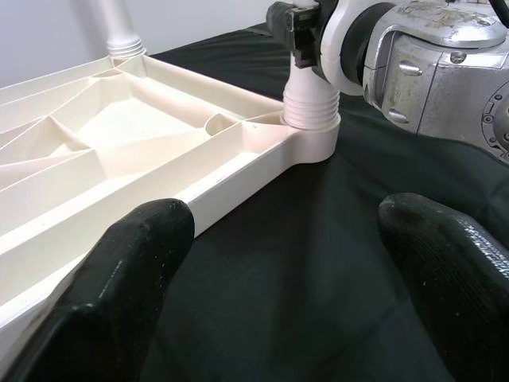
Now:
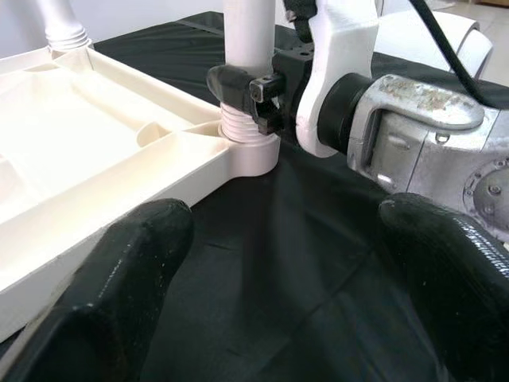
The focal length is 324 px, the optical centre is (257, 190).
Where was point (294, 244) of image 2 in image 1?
[356, 222]
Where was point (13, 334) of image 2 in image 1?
hidden
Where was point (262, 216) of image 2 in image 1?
[322, 198]
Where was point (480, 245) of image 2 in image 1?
on the gripper
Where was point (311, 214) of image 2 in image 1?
[369, 196]
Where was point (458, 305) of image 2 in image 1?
on the gripper
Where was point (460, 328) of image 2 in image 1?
on the gripper
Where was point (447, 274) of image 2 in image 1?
on the gripper
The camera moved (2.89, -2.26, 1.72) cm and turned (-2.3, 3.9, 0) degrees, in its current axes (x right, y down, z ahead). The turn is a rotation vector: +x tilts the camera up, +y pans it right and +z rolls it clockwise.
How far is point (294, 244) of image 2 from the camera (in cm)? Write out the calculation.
In image 1: (356, 222)
Lens distortion: small
With the camera's turn undone = (356, 222) rotated by (2.3, -3.9, 0) degrees = (332, 208)
Shift in x = 332 - 294 = 38 px
Pixels from centre = 332 - 257 = 75 px
Depth = (focal length * move right - pixels from centre * move ahead) / shift = (324 * 2.89 - 75 * 1.72) / 38 = (936.36 - 129) / 38 = 807.36 / 38 = 21.2 cm
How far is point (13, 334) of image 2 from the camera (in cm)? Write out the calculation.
In image 1: hidden, so can't triangulate
Depth ≈ 16.1 cm
